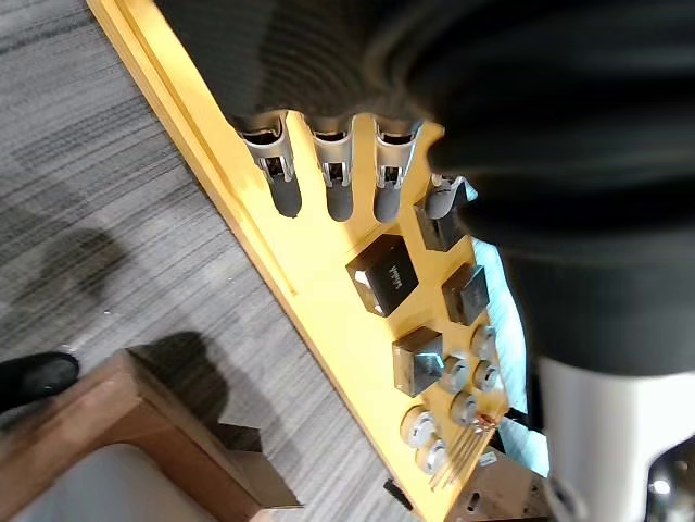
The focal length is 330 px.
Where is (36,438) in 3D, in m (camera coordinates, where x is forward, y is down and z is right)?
(0.432, 0.223, -0.427)

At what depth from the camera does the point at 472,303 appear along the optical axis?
74.2 centimetres

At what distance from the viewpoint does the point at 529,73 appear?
4.5cm

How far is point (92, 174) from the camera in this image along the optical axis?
1.605 feet

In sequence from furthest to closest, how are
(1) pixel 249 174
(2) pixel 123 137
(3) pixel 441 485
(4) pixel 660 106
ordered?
1. (3) pixel 441 485
2. (2) pixel 123 137
3. (1) pixel 249 174
4. (4) pixel 660 106

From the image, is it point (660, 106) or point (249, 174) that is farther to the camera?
point (249, 174)

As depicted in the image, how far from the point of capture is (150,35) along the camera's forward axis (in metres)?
0.324

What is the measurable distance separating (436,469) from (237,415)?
0.481 m

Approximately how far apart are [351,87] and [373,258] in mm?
475

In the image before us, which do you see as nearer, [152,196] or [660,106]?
[660,106]

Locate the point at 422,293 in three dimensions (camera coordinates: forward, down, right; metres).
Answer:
(0.700, 0.048, 0.138)

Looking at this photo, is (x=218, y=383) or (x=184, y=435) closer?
(x=184, y=435)

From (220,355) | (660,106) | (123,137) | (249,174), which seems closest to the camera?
(660,106)

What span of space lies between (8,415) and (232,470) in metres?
0.332

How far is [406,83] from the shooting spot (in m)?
0.061

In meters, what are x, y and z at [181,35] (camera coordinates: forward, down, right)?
(0.065, -0.046, -0.035)

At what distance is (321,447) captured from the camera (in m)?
0.903

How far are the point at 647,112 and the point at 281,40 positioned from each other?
2.29 inches

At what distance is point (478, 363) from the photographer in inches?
34.76

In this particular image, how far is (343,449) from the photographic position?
3.166ft

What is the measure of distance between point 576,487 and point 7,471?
62.4cm

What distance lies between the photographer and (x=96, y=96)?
47.5 cm

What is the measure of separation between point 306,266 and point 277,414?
45.9 centimetres
